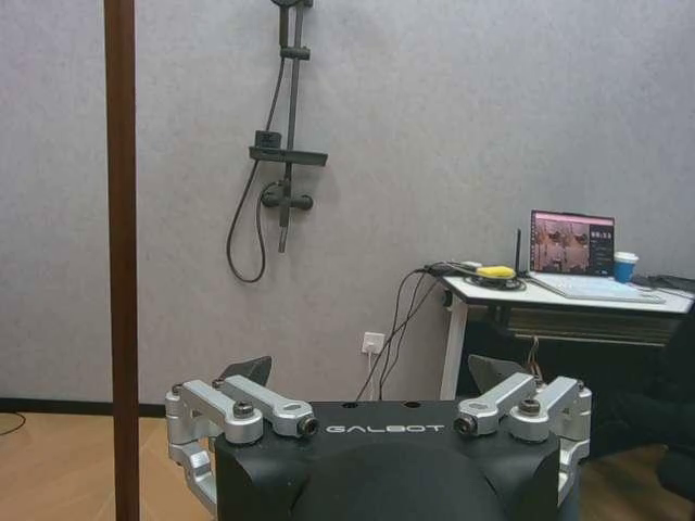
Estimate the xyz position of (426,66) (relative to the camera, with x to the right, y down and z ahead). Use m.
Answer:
(0.286, -0.748, 1.594)

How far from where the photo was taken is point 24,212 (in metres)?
1.586

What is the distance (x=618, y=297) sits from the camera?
1333 millimetres

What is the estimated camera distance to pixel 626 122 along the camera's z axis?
1.680 metres

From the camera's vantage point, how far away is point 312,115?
1597 millimetres

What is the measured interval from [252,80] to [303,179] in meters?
0.400

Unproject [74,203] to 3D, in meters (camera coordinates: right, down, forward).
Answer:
(-1.036, -0.236, 1.592)

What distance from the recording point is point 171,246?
164.5 centimetres

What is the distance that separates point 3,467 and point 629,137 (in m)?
2.578

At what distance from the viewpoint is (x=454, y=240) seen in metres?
1.722

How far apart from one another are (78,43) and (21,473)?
4.858 feet

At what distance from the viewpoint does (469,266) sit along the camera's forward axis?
1.504 meters

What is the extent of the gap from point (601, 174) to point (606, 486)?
120.4 centimetres

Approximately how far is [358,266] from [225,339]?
0.614 meters

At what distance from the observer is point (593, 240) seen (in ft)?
5.178

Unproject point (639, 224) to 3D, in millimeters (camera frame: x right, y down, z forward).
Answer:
(1200, -175, 1761)

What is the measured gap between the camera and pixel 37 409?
67.63 inches

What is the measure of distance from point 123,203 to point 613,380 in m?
1.730
